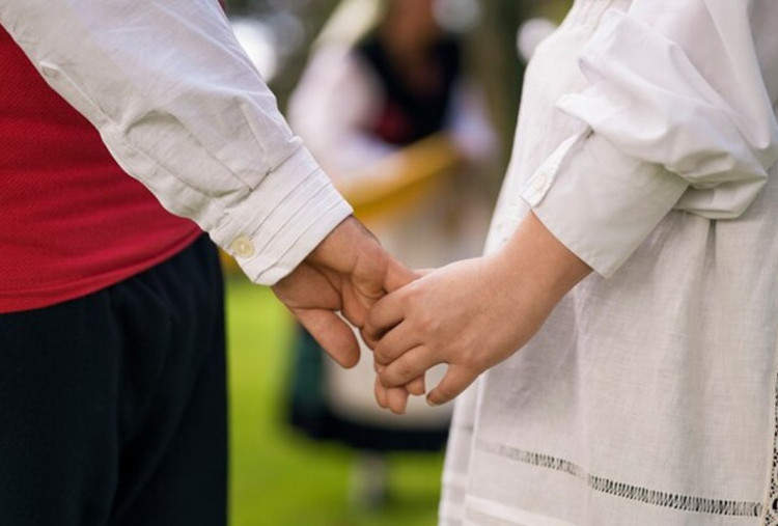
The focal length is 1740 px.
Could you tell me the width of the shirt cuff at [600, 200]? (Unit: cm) A grasp on the shirt cuff at [600, 200] requires a jaw opening of about 9cm.
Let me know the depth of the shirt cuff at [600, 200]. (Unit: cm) Along the camera's viewing axis, the shirt cuff at [600, 200] is 134cm out.
